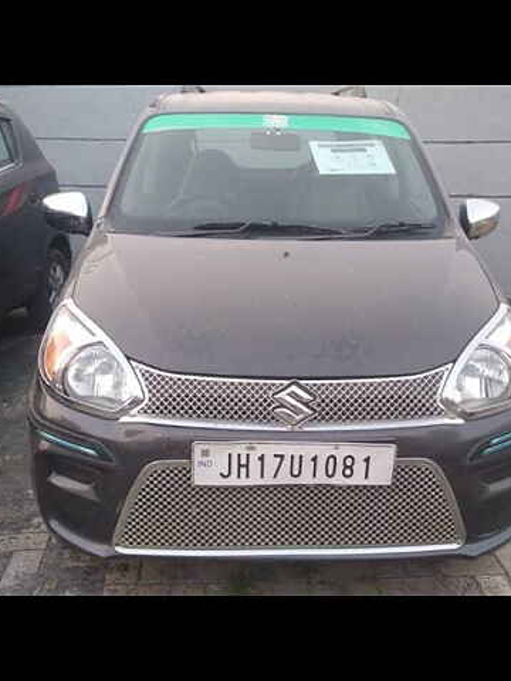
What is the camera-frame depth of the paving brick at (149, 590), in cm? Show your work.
Opposite edges: (130, 591), (174, 592)
Real size across the view ≈ 16.0 cm
Size in the image = √((174 − 130)² + (592 − 591)²) = 44 px
Focal length ≈ 700 px
Depth = focal length × real size ÷ size in the image = 700 × 16.0 ÷ 44 = 254.5 cm
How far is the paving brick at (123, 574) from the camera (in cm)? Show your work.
Opposite edges: (105, 576), (139, 576)
Real size across the view ≈ 13.2 cm
Size in the image = 139 − 105 = 34 px
Depth = focal length × real size ÷ size in the image = 700 × 13.2 ÷ 34 = 271.8 cm
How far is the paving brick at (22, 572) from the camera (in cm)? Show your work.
Opposite edges: (0, 587), (44, 551)
Real size across the view ≈ 22.1 cm
Size in the image = √((44 − 0)² + (587 − 551)²) = 57 px
Depth = focal length × real size ÷ size in the image = 700 × 22.1 ÷ 57 = 271.4 cm
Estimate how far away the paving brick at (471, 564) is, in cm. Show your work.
Opposite edges: (441, 568), (500, 563)
Real size across the view ≈ 23.4 cm
Size in the image = √((500 − 441)² + (568 − 563)²) = 59 px
Depth = focal length × real size ÷ size in the image = 700 × 23.4 ÷ 59 = 277.6 cm
